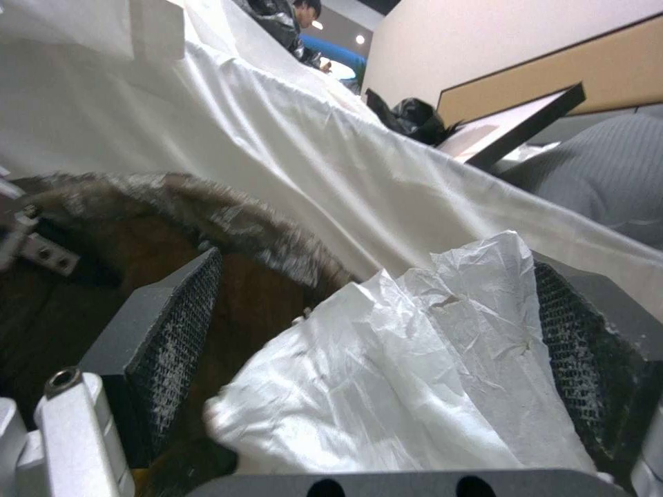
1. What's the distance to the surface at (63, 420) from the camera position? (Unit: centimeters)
6.3 cm
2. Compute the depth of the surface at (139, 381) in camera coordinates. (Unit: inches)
2.9 in
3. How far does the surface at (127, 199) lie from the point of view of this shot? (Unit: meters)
0.209 m
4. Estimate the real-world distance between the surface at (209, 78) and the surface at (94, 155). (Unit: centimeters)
15.9 cm
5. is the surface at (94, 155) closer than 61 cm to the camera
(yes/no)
Yes
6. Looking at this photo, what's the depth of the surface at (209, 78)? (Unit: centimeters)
40.6 cm
